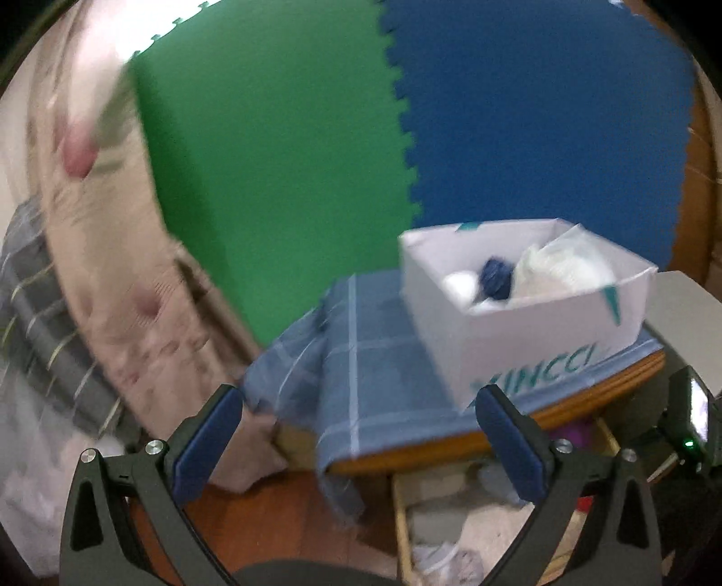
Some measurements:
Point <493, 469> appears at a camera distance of 34 centimeters.
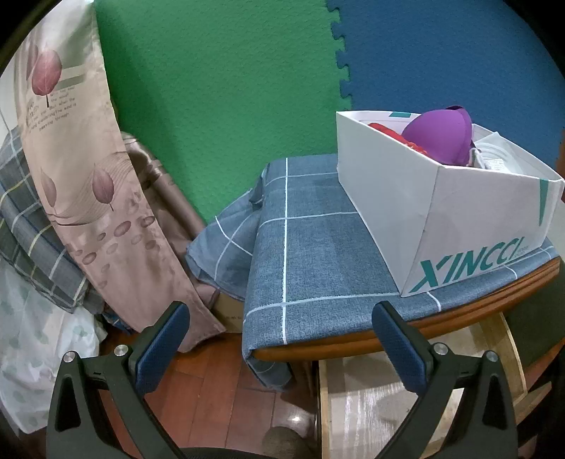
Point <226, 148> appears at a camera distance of 51 centimeters.
